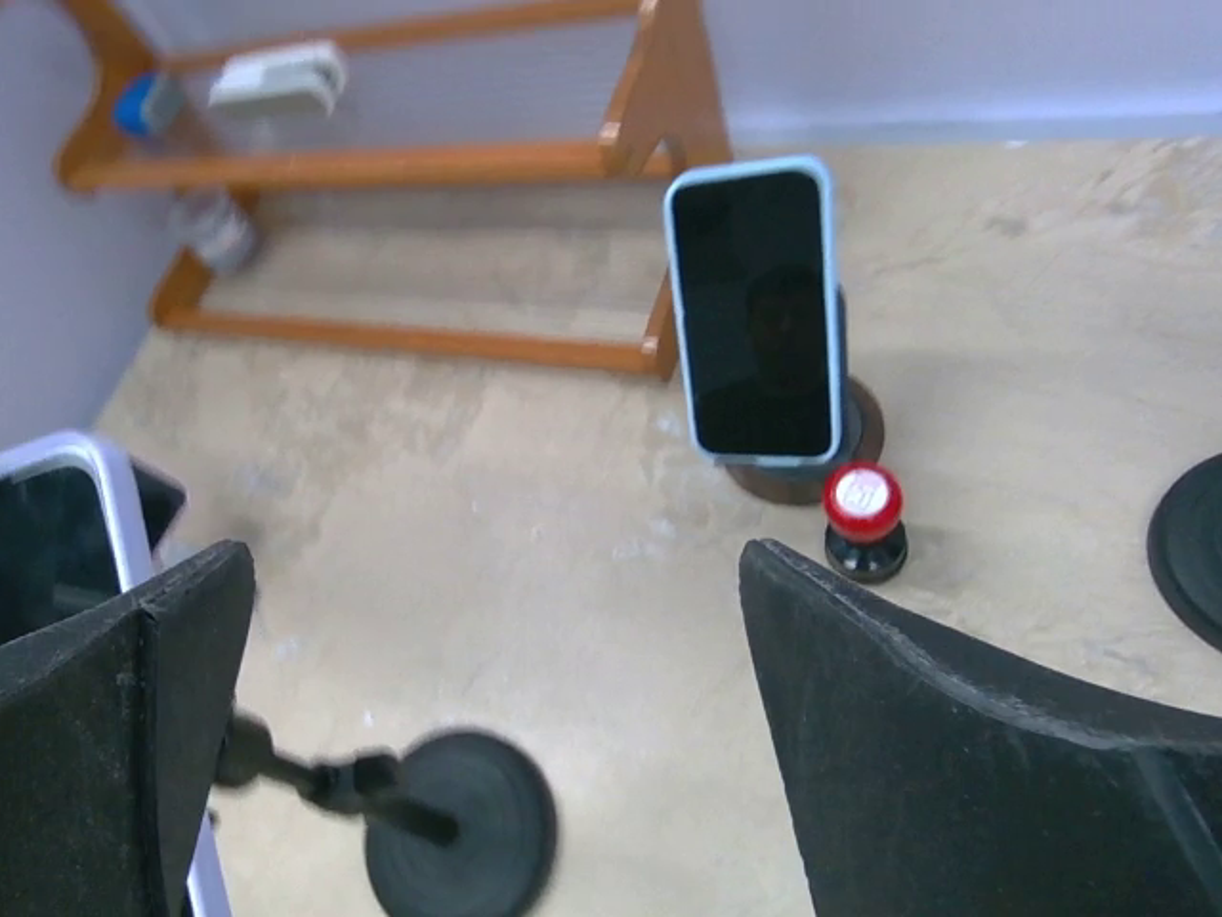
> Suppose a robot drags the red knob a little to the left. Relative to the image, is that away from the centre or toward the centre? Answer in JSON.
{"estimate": "toward the centre"}
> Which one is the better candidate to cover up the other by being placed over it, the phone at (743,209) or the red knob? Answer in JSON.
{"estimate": "the phone"}
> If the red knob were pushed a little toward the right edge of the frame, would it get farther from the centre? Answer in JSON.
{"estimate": "yes"}
